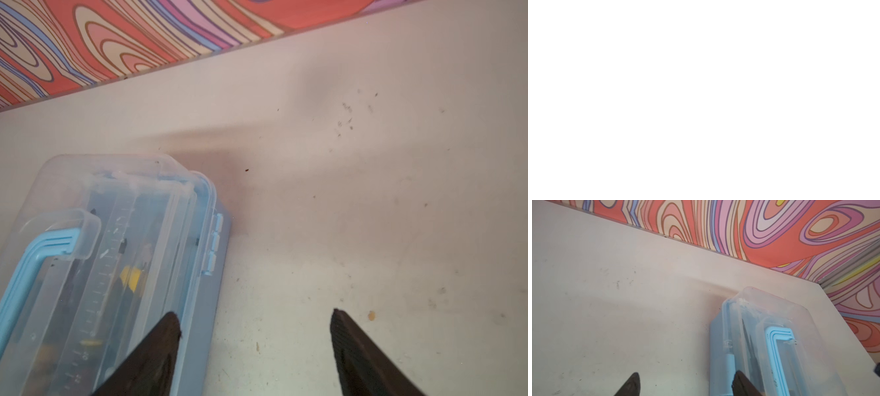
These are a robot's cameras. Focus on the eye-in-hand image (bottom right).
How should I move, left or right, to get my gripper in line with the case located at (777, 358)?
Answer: right
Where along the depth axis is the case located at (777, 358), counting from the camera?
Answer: 18.3 cm
